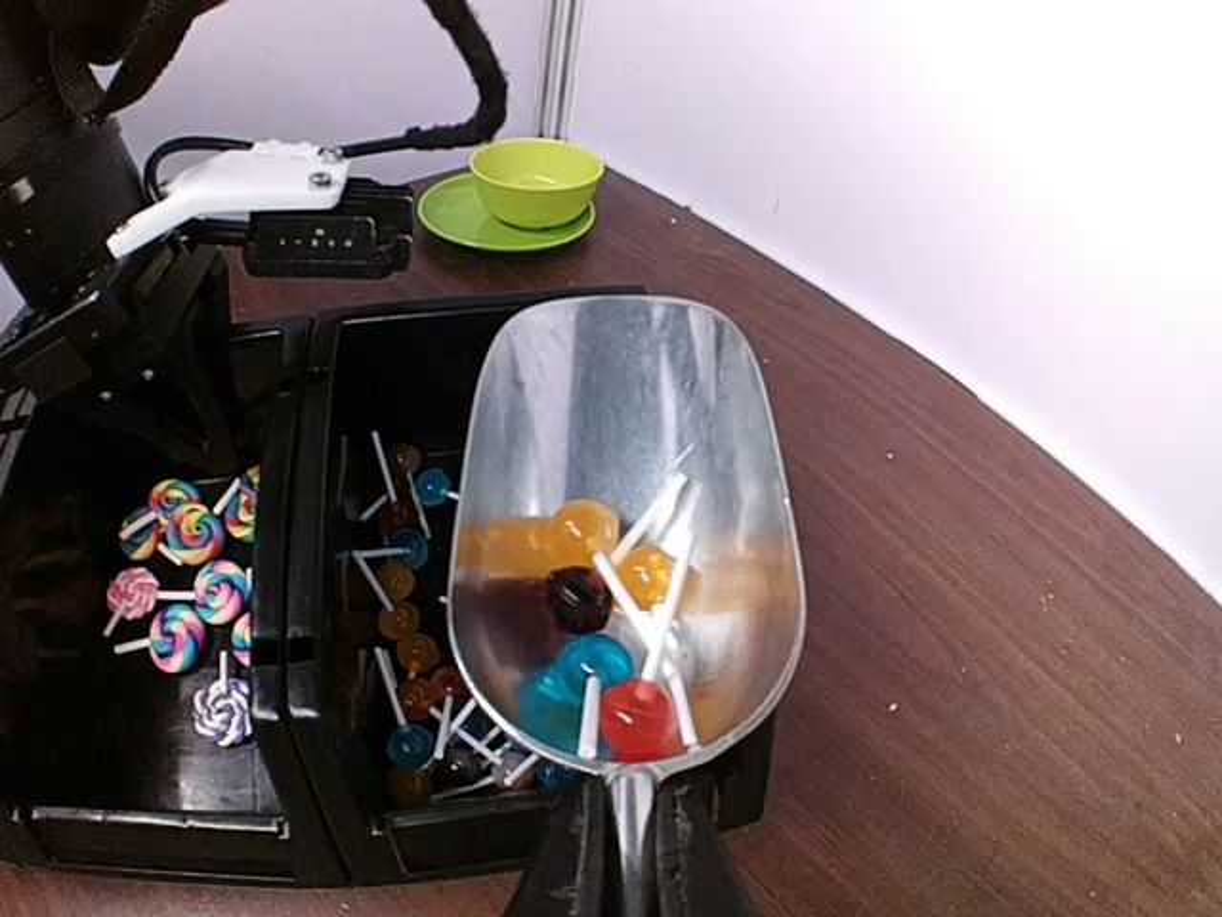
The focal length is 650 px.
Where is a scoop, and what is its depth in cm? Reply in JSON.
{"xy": [613, 400], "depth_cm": 13.8}
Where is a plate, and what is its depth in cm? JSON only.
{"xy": [451, 211], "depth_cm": 52.2}
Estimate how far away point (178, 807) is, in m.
0.16
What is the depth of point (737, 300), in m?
0.51
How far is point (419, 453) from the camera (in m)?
0.26
